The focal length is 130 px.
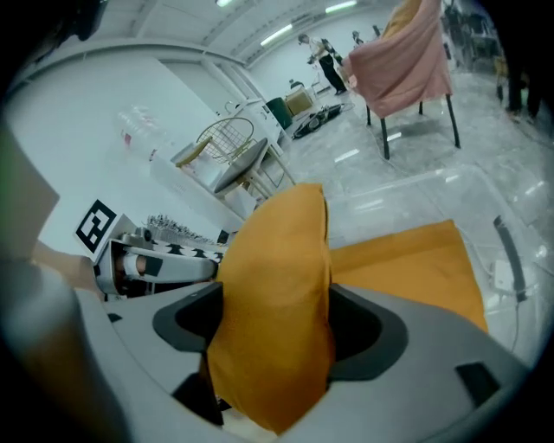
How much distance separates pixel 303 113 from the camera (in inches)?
110.09

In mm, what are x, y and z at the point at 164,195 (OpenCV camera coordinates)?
(-845, -197, 819)

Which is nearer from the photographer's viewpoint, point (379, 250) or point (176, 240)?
point (176, 240)

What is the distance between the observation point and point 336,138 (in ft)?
3.726

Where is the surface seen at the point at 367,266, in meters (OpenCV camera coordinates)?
(0.254, 0.125, 0.309)

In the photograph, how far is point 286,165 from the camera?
4.703 ft

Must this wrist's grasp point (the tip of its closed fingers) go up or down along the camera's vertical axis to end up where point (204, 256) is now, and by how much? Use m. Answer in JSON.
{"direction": "down", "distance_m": 0.039}

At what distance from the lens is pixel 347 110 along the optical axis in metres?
1.402

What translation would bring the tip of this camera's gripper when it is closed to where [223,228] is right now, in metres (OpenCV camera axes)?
(-0.473, 0.013, 1.078)

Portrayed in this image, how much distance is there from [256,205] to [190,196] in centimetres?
58.3

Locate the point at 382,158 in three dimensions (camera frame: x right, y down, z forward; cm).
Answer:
(68.8, -40.6, 65.9)

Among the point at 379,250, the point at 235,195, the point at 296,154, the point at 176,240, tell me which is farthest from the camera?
the point at 296,154

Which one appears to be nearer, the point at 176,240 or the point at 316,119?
the point at 176,240

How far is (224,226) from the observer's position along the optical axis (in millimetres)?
1143

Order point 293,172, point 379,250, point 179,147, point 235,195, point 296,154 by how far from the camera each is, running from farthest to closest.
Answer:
1. point 296,154
2. point 293,172
3. point 235,195
4. point 179,147
5. point 379,250

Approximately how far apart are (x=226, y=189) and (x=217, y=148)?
1.477 ft

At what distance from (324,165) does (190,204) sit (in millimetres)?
1131

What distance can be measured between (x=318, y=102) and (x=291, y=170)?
3.249 m

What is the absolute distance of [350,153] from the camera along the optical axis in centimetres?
87.8

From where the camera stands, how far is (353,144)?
2.997 ft

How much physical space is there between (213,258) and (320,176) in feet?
2.999

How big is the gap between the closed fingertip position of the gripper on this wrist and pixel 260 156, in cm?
66.0

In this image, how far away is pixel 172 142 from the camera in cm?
66.7

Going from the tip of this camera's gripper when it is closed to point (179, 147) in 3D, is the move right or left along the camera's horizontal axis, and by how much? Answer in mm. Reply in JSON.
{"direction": "left", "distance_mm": 637}

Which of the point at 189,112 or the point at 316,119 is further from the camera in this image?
the point at 316,119

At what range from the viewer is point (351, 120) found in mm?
1172

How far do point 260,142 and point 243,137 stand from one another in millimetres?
1062
